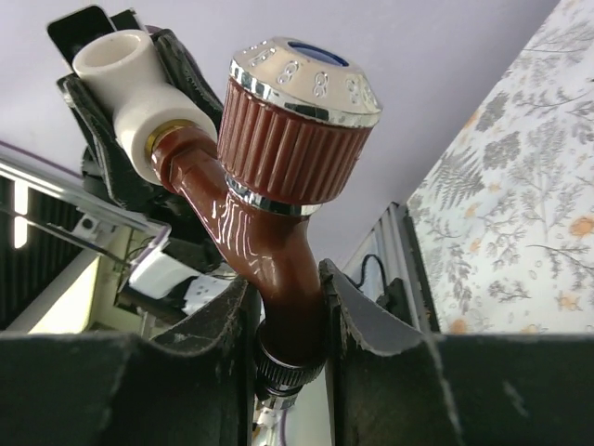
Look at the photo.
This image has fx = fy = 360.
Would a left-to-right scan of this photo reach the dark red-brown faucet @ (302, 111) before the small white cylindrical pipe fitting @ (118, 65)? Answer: no
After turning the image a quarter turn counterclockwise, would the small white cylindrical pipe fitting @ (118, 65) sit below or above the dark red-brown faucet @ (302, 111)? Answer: below
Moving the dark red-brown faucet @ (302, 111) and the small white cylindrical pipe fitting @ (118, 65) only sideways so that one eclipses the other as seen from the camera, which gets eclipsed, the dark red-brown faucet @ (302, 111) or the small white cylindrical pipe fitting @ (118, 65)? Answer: the small white cylindrical pipe fitting
